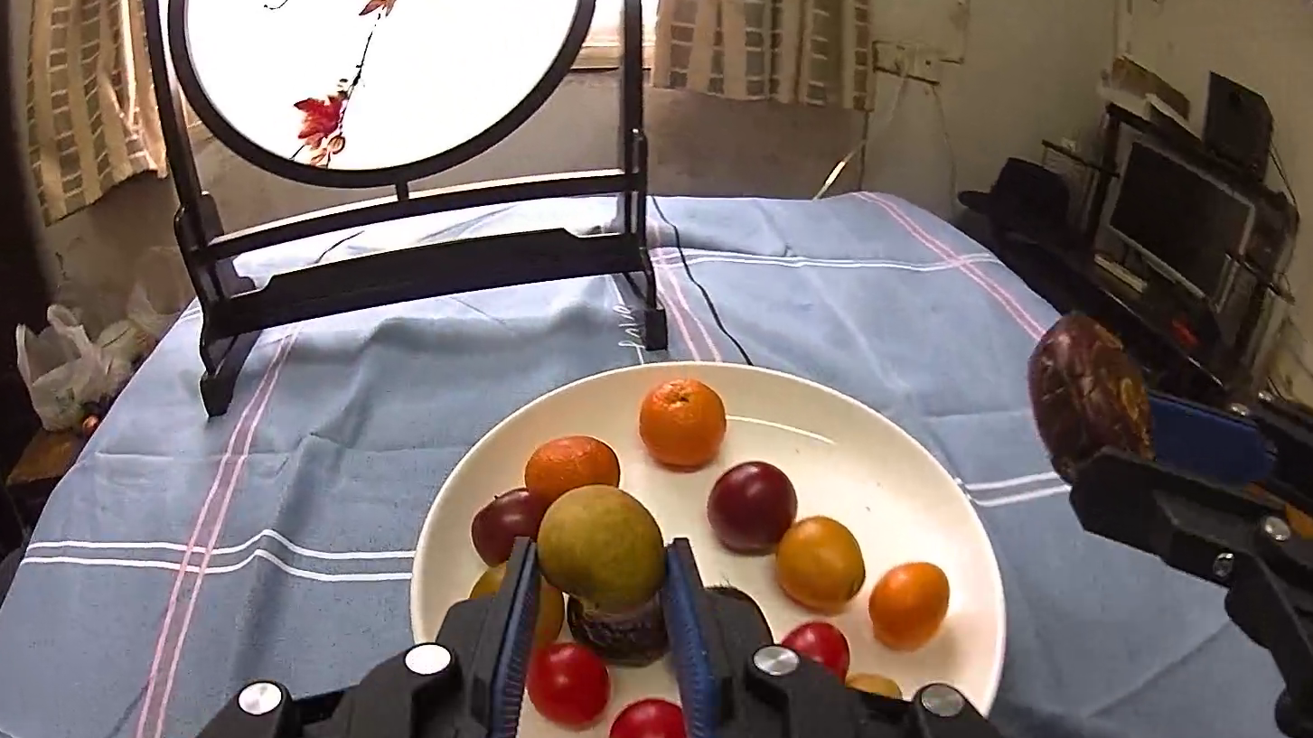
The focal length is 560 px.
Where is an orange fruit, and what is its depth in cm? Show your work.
Position in the image: (679, 417)
Edge pixels: (682, 378), (682, 468)
Span in the image = 468 − 378 = 90 px
Physical span ≈ 4.5 cm
Distance = focal length × physical span ÷ span in the image = 560 × 4.5 ÷ 90 = 28.0 cm
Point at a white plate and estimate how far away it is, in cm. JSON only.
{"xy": [856, 466], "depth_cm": 27.8}
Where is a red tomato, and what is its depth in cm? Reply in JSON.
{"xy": [650, 735], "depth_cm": 15.9}
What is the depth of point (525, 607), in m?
0.099
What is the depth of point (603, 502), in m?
0.115
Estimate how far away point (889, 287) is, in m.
0.467
